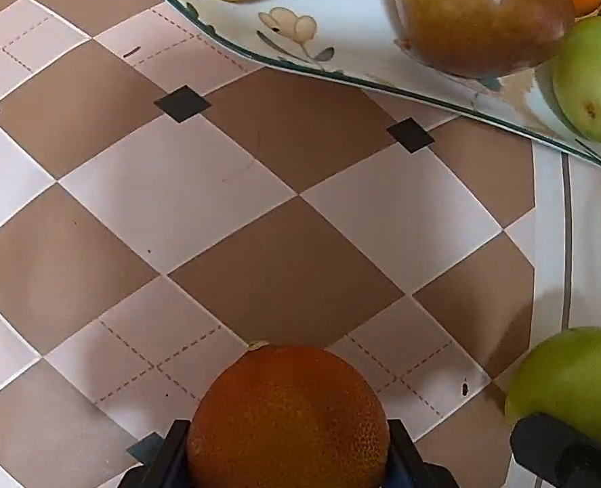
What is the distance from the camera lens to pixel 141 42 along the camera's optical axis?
13.6cm

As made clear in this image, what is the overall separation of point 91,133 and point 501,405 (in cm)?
18.6

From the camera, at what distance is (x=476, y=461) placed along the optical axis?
14.0 centimetres

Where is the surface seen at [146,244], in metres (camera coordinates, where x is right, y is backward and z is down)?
(-0.049, -0.128, -0.001)

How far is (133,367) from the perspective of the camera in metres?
0.12

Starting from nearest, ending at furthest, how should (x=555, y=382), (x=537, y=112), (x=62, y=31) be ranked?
(x=555, y=382)
(x=62, y=31)
(x=537, y=112)

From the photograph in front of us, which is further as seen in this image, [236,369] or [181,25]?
[181,25]

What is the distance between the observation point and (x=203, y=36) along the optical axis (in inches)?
5.52

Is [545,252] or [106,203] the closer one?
[106,203]

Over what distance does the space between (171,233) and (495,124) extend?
11.4 centimetres

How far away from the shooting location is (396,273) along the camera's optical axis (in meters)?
0.14

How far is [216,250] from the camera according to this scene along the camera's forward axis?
13.2 cm

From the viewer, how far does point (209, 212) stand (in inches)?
5.23

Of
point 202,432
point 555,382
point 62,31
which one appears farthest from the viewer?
point 62,31

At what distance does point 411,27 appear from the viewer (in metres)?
0.12

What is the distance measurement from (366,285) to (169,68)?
104mm

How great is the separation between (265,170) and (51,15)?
4.57 inches

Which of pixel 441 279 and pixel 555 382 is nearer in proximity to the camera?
pixel 555 382

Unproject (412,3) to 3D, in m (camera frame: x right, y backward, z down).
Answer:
(0.036, -0.116, -0.081)

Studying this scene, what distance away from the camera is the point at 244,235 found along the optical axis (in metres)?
0.13

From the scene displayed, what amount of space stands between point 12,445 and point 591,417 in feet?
0.66

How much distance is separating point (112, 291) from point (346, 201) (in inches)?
3.29

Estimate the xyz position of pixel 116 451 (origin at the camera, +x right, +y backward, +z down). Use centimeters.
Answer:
(-6.3, -11.7, 6.8)
